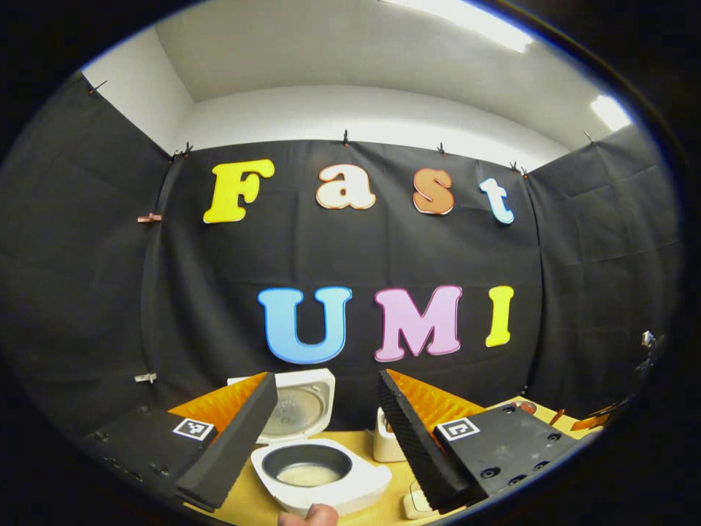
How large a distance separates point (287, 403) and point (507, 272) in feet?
3.05

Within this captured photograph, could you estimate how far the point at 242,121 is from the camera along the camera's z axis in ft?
3.04

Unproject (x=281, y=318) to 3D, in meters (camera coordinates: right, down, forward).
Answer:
(-0.237, 0.221, 0.761)

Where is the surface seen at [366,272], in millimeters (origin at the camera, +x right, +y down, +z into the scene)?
(59, 37, 833)

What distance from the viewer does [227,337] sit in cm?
71.6

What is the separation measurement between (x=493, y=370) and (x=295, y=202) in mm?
1100

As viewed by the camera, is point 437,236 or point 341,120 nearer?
point 437,236

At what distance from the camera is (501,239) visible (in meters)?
0.85

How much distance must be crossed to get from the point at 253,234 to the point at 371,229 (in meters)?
0.45

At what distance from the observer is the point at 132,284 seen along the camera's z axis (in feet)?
1.94

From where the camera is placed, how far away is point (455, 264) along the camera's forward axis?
0.83 meters

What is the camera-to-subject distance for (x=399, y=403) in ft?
0.31

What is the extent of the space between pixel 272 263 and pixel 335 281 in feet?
0.79

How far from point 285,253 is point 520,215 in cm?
108.3

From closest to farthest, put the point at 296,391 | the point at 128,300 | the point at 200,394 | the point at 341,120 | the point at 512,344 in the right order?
the point at 296,391, the point at 128,300, the point at 200,394, the point at 512,344, the point at 341,120

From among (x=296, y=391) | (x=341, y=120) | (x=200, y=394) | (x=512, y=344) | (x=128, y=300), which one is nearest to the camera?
(x=296, y=391)

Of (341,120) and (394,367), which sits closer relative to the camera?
(394,367)

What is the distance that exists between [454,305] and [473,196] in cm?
55.2

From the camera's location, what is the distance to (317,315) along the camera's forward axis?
783 millimetres

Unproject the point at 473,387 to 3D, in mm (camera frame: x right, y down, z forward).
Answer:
(497, 536, 694)

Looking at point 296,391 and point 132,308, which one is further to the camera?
point 132,308

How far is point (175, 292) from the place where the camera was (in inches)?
27.93

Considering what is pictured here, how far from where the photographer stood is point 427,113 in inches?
42.58
